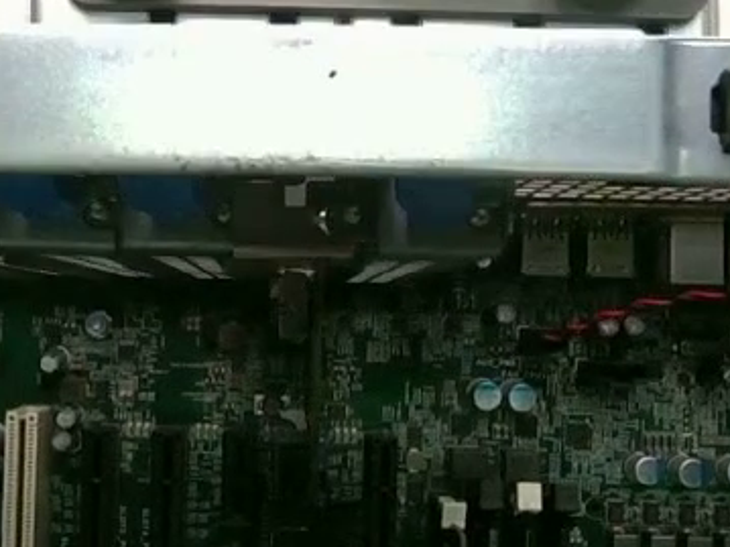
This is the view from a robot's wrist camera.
<question>Give the depth of the spot at pixel [5, 421] relative to the camera.</question>
<answer>About 225 millimeters</answer>
<question>How far from the camera would you say the spot at pixel [21, 181] is?</question>
<answer>About 110 millimeters</answer>
<question>Distance of the spot at pixel [228, 186] from the lens?</question>
<answer>About 125 millimeters</answer>
<question>Find the depth of the spot at pixel [98, 487].</question>
<answer>About 226 millimeters</answer>
